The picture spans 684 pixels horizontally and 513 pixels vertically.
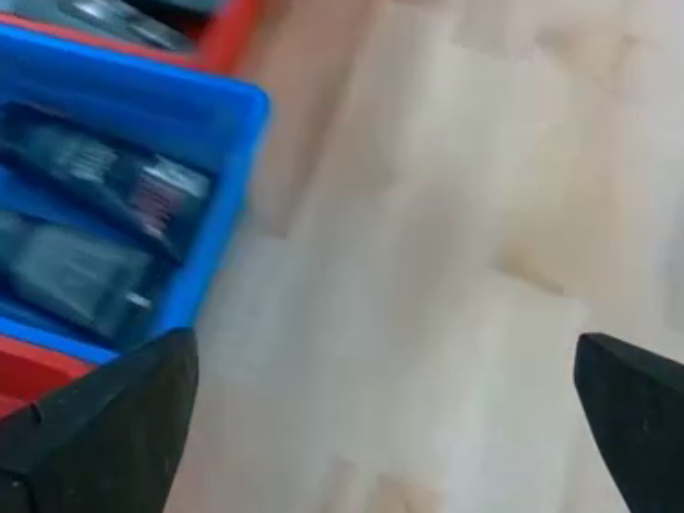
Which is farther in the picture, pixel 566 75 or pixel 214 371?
pixel 566 75

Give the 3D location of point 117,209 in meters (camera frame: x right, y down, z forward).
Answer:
(-0.093, -0.020, 0.244)

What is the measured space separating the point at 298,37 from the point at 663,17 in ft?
0.668

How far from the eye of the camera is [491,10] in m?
0.323

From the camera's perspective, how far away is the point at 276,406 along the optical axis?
22.7 centimetres

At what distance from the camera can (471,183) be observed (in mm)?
274

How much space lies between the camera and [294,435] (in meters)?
0.223

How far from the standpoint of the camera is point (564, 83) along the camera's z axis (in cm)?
30.3

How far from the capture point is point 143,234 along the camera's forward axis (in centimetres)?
24.4

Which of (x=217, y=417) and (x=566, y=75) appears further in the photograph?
(x=566, y=75)

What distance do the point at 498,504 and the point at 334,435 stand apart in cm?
6.5

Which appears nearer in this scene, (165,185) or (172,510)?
(172,510)

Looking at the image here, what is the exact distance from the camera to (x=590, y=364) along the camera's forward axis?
0.104 metres

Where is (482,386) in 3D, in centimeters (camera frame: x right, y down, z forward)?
(5.5, 5.1, 23.5)

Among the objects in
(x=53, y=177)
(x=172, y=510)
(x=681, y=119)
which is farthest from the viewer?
(x=681, y=119)

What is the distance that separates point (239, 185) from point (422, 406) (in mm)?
109

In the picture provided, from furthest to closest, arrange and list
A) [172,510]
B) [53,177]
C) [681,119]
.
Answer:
[681,119], [53,177], [172,510]

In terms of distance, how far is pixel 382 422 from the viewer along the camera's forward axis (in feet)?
0.744

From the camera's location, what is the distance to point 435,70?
303 mm

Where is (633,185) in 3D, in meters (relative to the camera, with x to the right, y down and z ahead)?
(0.137, -0.033, 0.279)

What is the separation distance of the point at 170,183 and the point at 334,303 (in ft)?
0.287

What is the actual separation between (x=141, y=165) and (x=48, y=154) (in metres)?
0.037

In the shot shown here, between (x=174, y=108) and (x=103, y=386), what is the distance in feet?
0.595
